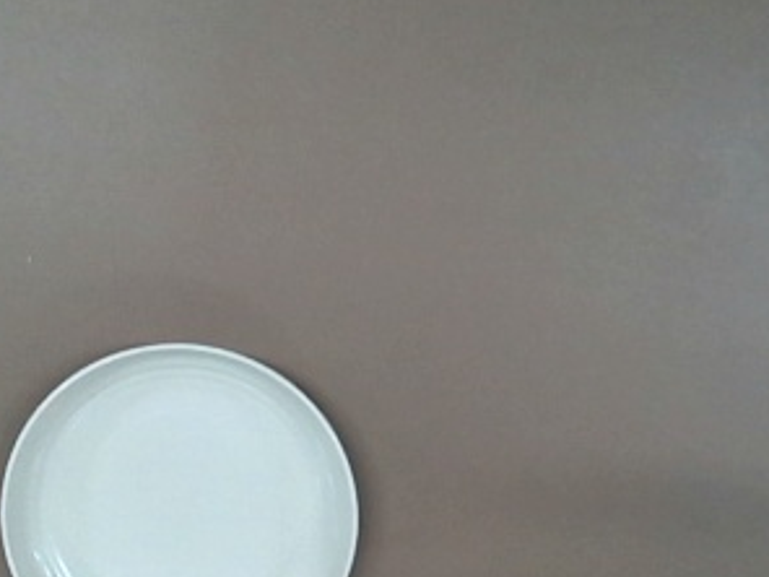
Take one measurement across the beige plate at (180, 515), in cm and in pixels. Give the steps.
Physical size ≈ 20.1 cm
Opposite edges: (1, 517), (359, 517)
Size in the image = 359 − 1 = 358 px
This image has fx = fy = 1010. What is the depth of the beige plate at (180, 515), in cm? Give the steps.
Depth = focal length × physical size / size in the image = 1010 × 20.1 / 358 = 56.7 cm
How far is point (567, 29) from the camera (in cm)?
54.0
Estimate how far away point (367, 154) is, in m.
0.552
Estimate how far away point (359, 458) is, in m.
0.578
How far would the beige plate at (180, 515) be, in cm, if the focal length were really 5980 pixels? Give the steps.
Depth = focal length × physical size / size in the image = 5980 × 20.1 / 358 = 335.7 cm
